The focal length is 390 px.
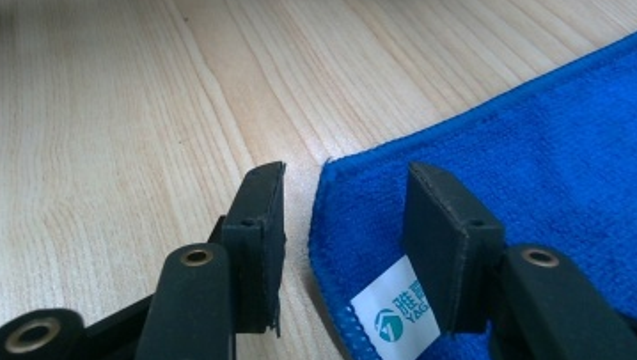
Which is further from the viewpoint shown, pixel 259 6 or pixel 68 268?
pixel 259 6

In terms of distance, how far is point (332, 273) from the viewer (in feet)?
0.365

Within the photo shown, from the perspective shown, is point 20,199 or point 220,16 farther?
point 220,16

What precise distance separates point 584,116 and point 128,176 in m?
0.160

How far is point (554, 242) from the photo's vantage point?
0.378 ft

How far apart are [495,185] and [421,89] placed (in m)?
0.045

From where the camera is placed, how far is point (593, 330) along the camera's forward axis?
0.051m

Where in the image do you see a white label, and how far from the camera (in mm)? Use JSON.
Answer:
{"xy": [394, 316], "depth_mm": 106}

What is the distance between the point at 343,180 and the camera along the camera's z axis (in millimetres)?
126

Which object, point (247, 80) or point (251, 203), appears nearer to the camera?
point (251, 203)

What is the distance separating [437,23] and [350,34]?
3.7 cm

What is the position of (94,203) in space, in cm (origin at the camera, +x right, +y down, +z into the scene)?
(-7.3, 0.7, 12.5)

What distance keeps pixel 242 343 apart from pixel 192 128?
75mm

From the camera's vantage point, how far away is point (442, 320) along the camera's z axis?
77 mm

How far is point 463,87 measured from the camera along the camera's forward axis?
5.68 inches

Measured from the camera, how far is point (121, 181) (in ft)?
0.420

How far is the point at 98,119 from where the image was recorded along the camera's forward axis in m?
0.141

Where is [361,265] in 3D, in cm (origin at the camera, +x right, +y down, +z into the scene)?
(1.2, 2.5, 11.2)
